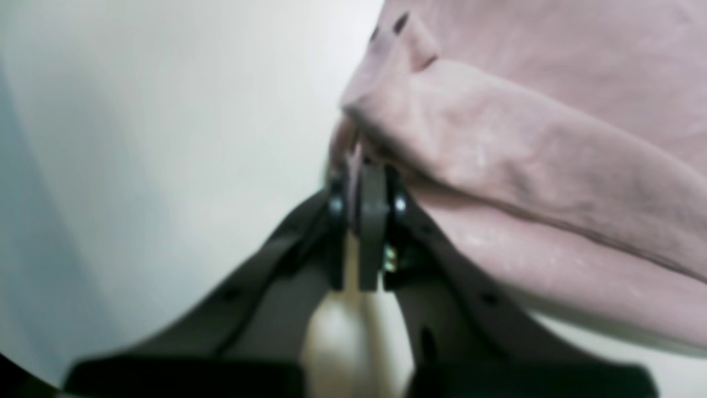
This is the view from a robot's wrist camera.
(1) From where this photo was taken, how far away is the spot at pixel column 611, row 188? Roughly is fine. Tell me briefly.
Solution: Close to 6 inches.
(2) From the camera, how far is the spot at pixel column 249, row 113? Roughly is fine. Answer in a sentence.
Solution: That's 6 inches.
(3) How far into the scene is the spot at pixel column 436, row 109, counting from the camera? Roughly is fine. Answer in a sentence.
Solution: It's 5 inches away.
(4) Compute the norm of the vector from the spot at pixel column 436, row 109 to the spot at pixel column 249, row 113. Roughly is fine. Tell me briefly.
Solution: approx 4 inches
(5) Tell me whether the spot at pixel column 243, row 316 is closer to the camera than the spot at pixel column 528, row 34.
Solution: yes
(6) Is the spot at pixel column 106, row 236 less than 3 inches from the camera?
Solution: no
